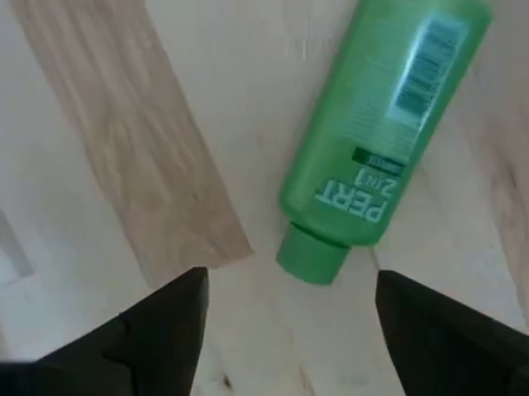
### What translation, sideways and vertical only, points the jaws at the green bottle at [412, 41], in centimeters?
Right: 3.4cm, then up: 6.4cm.

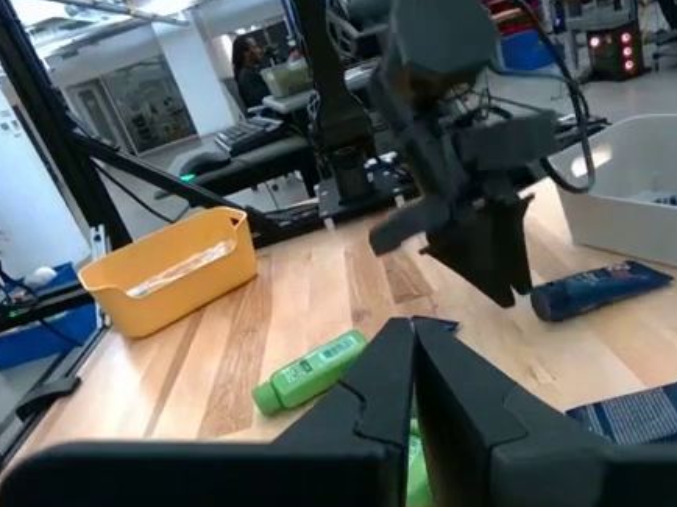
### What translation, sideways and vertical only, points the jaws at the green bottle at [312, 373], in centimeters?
Left: 5.0cm, then down: 16.6cm.

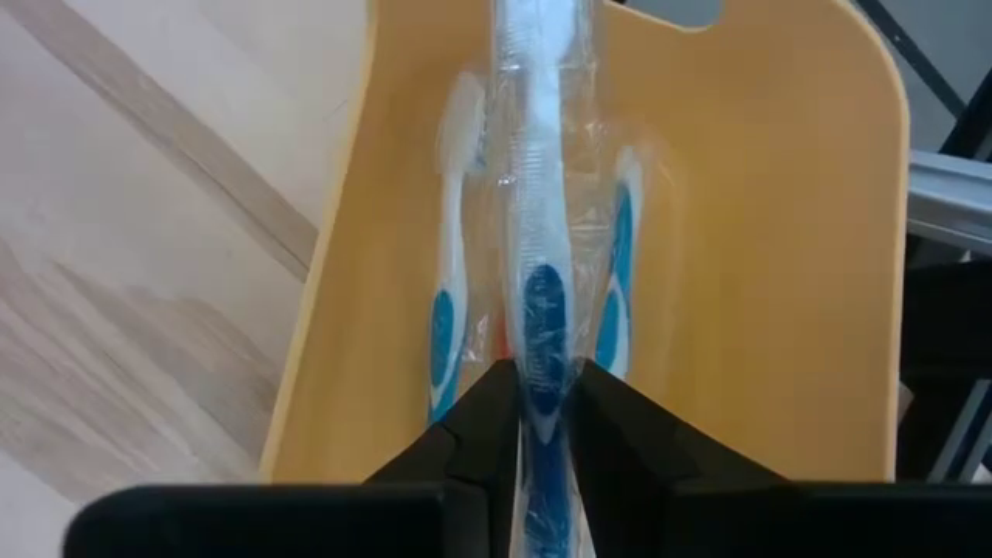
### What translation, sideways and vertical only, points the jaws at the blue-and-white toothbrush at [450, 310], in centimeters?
Left: 2.4cm, then up: 0.0cm.

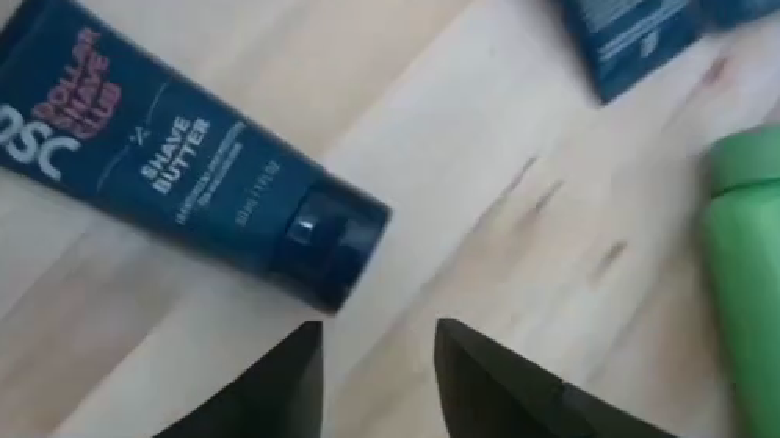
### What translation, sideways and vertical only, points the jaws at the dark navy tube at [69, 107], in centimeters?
Left: 7.0cm, then up: 4.6cm.

